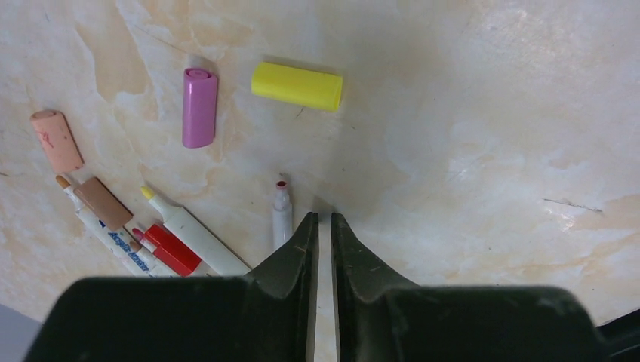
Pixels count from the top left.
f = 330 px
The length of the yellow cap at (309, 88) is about 0.03 metres.
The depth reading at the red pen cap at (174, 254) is 0.18 metres.
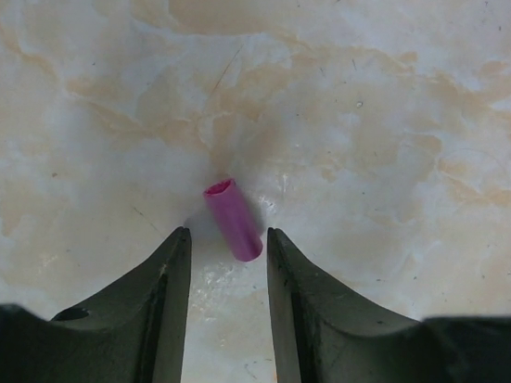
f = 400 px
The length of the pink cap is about 0.03 metres.
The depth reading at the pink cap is 0.15 metres.
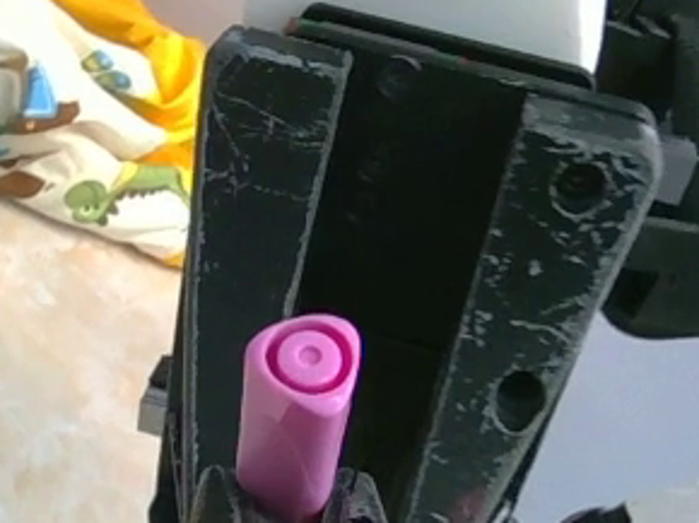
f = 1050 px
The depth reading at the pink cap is 0.11 metres.
